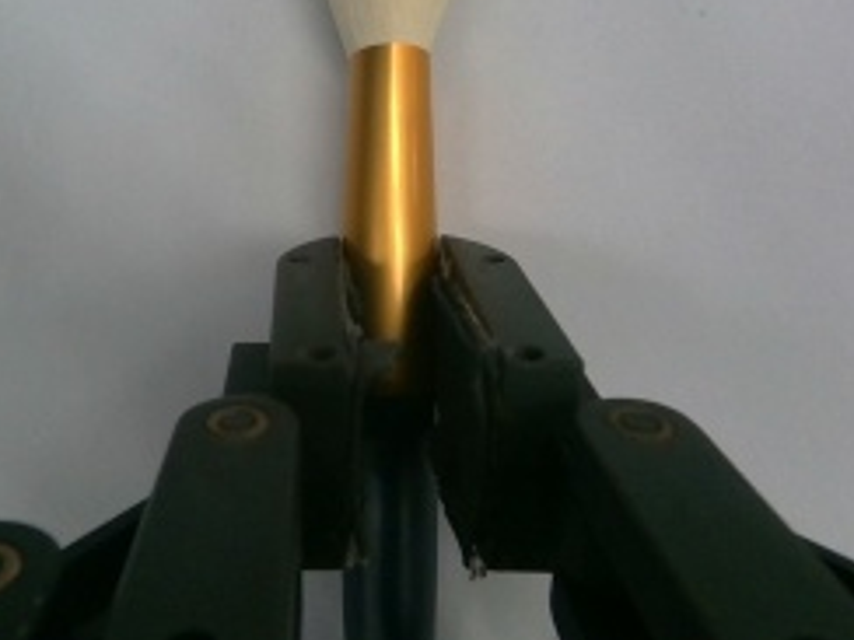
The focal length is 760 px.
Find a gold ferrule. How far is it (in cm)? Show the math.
Pixel: (390, 152)
Opposite edges: (390, 43), (390, 393)
Apparent size = 393 − 43 = 350 px
True size ≈ 4.1 cm
Depth = focal length × true size ÷ apparent size = 760 × 4.1 ÷ 350 = 8.9 cm
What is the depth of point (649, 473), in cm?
6.3
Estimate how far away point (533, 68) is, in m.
0.11
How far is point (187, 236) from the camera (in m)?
0.11
